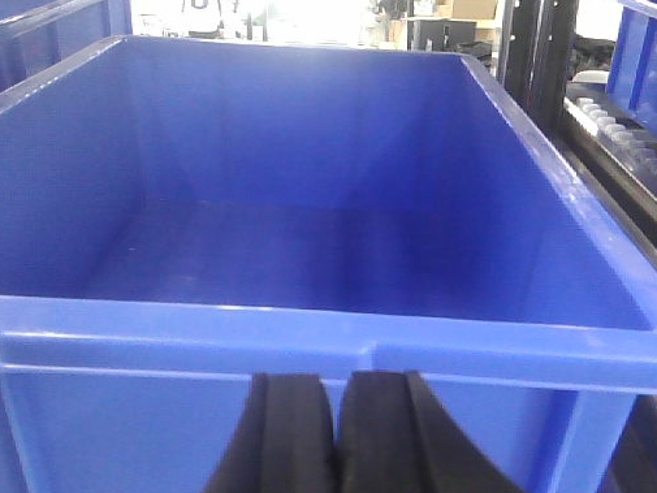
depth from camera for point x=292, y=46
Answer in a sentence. Looking through the camera, point x=292, y=46 is about 0.630 m away.
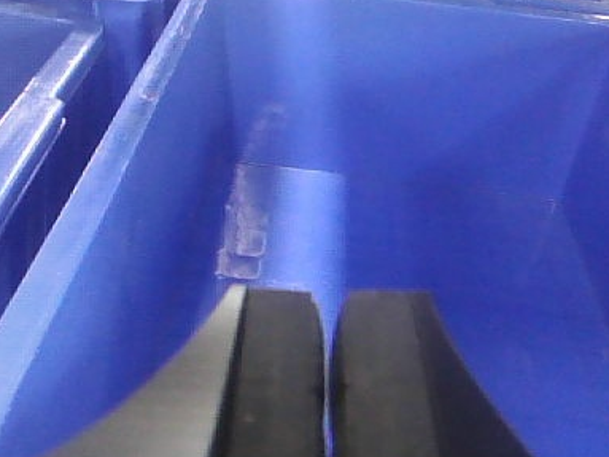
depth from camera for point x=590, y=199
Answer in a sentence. Looking through the camera, point x=590, y=199 is about 0.613 m away.
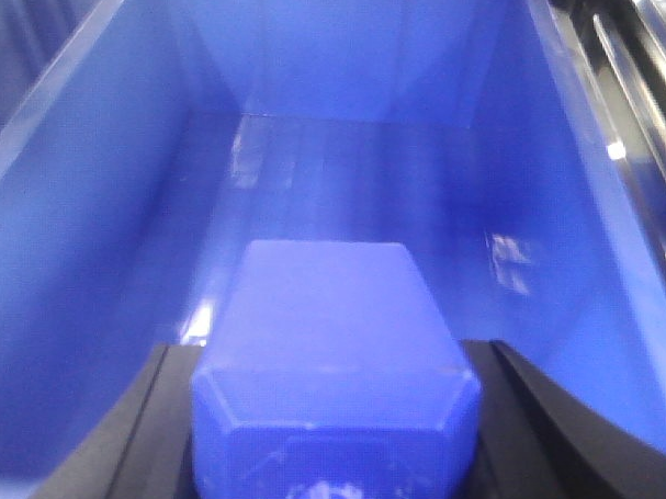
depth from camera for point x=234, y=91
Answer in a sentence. Looking through the camera, point x=234, y=91 is about 0.568 m away.
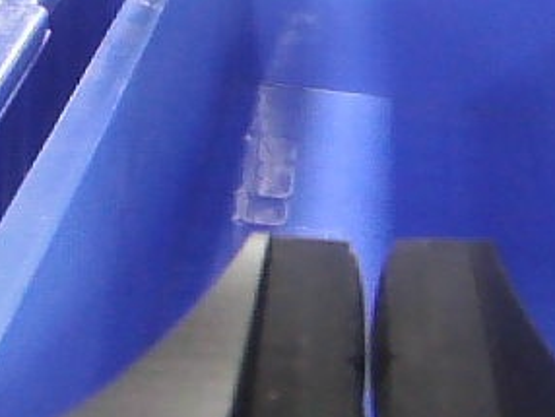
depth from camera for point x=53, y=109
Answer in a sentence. Looking through the camera, point x=53, y=109 is about 0.468 m away.
